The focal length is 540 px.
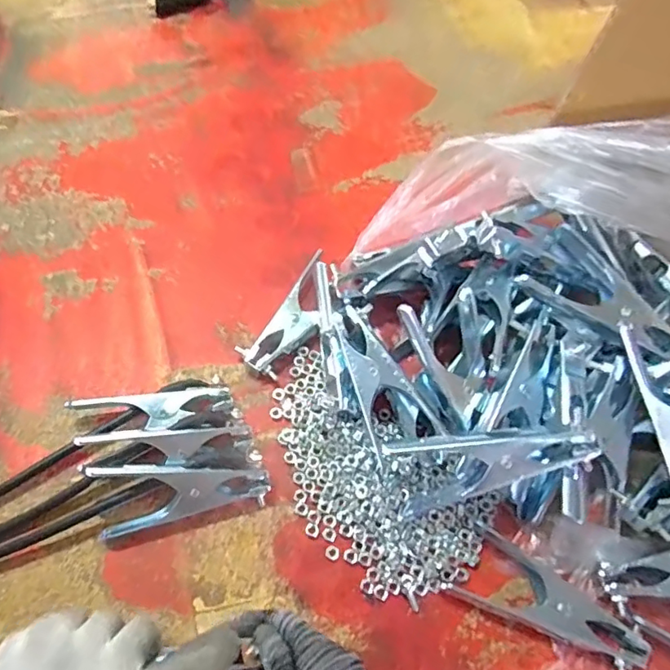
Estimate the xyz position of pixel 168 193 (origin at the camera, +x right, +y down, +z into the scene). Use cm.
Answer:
(-18.1, -14.8, 57.6)

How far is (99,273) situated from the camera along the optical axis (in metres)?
0.519

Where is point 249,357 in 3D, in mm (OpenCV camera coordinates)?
(-77, 20, 464)

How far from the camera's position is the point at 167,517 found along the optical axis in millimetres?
388

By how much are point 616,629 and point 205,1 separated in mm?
800

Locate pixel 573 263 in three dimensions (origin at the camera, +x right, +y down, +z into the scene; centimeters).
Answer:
(18.4, -5.3, 48.8)

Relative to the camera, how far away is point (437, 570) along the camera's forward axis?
405mm

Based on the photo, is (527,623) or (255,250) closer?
(527,623)

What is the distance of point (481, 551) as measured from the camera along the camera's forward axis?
0.419 meters

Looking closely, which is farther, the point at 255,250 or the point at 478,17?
the point at 478,17

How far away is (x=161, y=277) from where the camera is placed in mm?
522

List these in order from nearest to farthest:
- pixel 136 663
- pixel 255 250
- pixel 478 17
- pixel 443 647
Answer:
pixel 136 663 < pixel 443 647 < pixel 255 250 < pixel 478 17

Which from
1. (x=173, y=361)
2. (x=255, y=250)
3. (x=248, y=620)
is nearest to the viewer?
(x=248, y=620)

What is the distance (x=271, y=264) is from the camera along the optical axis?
54.7 centimetres

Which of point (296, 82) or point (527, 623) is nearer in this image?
point (527, 623)

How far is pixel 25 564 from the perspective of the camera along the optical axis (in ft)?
1.208

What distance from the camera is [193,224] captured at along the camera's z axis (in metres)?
0.559

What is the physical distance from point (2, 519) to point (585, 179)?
52.5cm

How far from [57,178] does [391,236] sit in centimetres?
36.5

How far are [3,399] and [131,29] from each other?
50.9cm

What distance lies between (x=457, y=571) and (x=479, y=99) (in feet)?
1.687

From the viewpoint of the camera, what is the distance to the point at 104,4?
725 mm

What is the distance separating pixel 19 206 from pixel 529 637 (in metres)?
0.617
